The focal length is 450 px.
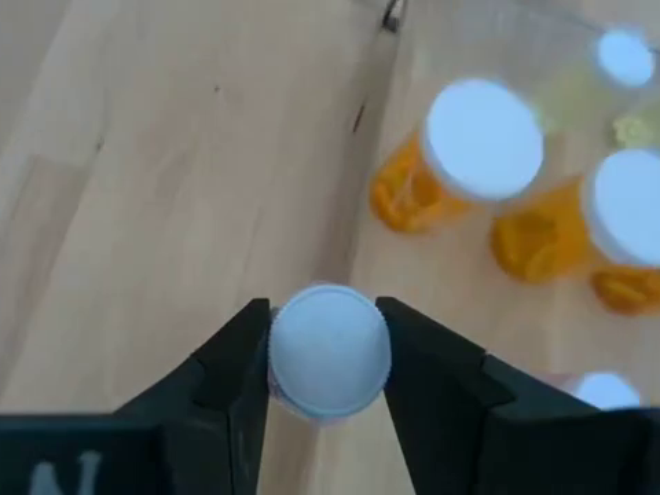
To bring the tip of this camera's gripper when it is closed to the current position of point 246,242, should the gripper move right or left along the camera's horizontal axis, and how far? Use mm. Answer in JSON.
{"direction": "left", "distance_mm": 45}

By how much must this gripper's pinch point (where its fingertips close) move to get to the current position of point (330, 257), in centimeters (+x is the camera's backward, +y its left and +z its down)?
(-14.3, 0.0, -1.3)

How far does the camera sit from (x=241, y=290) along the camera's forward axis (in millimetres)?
236

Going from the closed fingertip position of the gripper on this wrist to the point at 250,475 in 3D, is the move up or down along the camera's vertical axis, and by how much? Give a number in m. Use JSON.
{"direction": "down", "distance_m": 0.024}

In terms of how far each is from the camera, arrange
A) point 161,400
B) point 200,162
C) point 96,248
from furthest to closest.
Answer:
point 200,162
point 96,248
point 161,400

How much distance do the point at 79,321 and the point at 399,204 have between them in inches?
6.50

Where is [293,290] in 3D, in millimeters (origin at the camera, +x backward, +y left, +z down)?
(-243, 20, 23)

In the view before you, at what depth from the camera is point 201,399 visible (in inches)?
2.36

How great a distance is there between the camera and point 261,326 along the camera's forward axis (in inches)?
3.53

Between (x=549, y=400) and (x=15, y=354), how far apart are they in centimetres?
22.9

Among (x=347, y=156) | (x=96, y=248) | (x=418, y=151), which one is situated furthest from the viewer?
(x=347, y=156)

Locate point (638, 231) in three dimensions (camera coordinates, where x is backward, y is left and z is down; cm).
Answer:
(-16.9, -10.9, -0.6)

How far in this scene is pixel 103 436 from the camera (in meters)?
0.033

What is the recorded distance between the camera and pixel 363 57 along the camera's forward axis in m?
0.292

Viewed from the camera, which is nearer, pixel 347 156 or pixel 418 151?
pixel 418 151

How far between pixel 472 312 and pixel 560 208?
0.200ft

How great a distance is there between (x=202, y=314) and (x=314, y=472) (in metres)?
0.094

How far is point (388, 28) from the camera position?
302mm

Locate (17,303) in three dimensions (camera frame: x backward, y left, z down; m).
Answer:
(-0.206, 0.155, 0.028)

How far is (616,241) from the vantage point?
16.6 cm

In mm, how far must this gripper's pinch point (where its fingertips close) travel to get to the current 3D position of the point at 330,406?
24

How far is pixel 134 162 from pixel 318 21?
0.496 feet

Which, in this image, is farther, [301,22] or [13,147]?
[301,22]

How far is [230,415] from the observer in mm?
61

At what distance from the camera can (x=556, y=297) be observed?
0.233 metres

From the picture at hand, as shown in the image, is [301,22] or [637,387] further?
[301,22]
